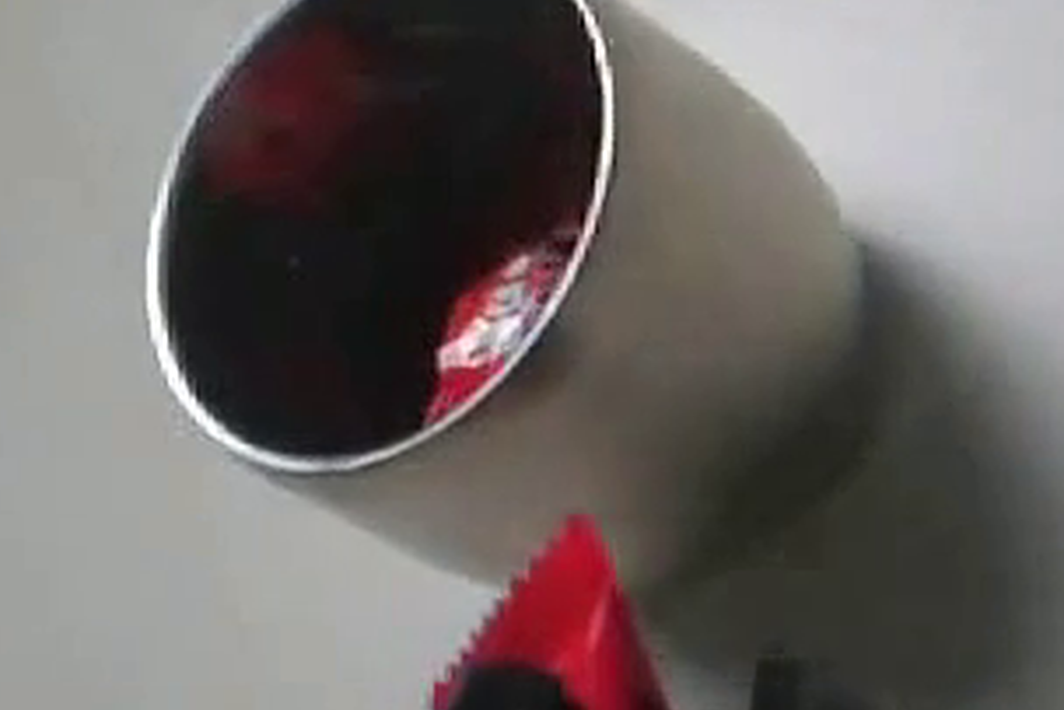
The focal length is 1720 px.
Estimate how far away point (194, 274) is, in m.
0.21
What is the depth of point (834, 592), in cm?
23.3
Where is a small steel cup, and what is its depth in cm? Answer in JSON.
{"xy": [691, 341], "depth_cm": 19.2}
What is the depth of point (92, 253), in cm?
33.7
